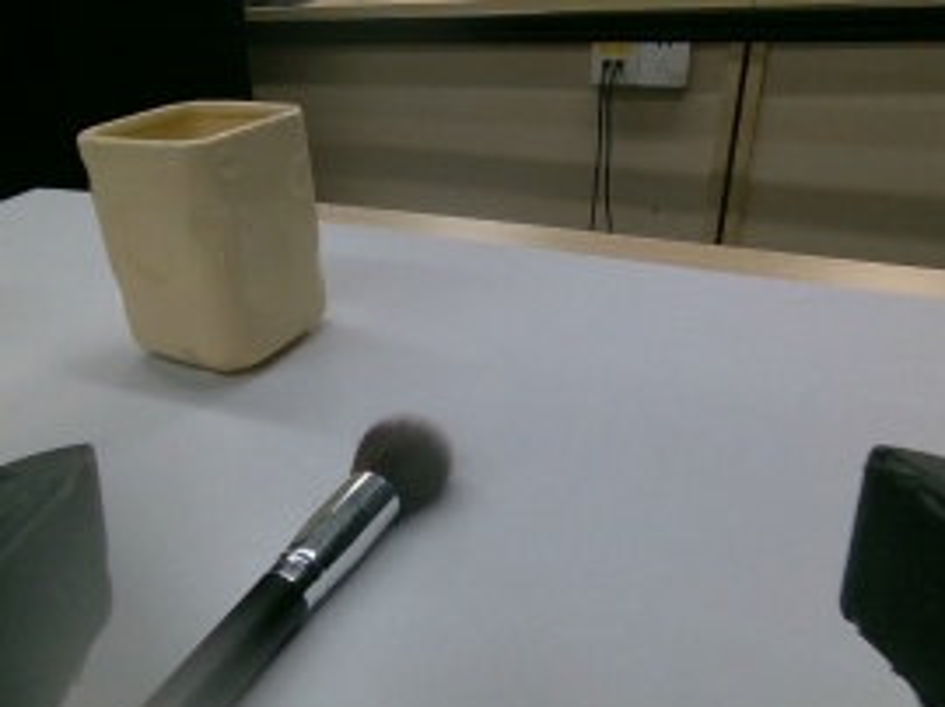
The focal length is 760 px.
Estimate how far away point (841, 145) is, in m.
1.32
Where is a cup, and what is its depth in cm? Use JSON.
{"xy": [197, 166], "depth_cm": 30.4}
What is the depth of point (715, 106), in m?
1.37
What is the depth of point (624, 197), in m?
1.51
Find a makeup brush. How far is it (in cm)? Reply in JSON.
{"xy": [393, 484], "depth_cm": 25.8}
